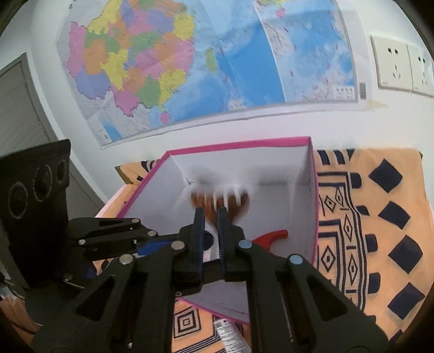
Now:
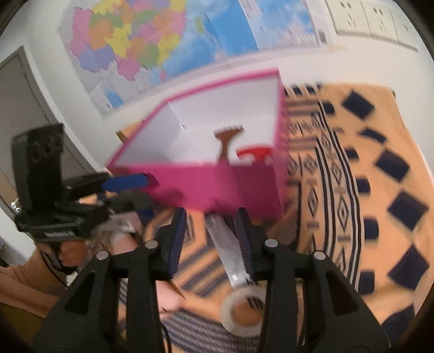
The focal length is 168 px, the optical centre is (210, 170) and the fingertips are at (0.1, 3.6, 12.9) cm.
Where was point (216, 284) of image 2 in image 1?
out of view
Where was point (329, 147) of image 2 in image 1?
[350, 234]
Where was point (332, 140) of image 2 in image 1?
[354, 225]
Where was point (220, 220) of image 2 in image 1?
[228, 323]
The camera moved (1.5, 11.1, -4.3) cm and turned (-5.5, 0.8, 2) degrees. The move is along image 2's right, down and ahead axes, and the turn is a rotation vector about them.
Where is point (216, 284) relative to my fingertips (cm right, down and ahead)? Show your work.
Match in image 1: out of view, so can't triangulate
Estimated depth ~ 15.9 cm
Right of the camera ~ 0.7 cm
Down from the camera ~ 13.0 cm
From the fingertips = (right, down, depth) - fingertips = (0.7, 13.0, 15.9) - (0.1, 3.6, 12.9) = (0.6, 9.4, 3.0) cm
Would the fingertips close on that exact spot? no
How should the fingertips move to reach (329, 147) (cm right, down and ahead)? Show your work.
Match in image 1: (350, 234)
Lens distortion: too large to triangulate
Estimated depth ~ 22.6 cm
Right of the camera ~ 19.8 cm
Down from the camera ~ -4.0 cm
From the fingertips = (right, down, depth) - fingertips = (19.8, -4.0, 22.6) - (0.1, 3.6, 12.9) = (19.7, -7.6, 9.7) cm
Would the fingertips close on that exact spot? no
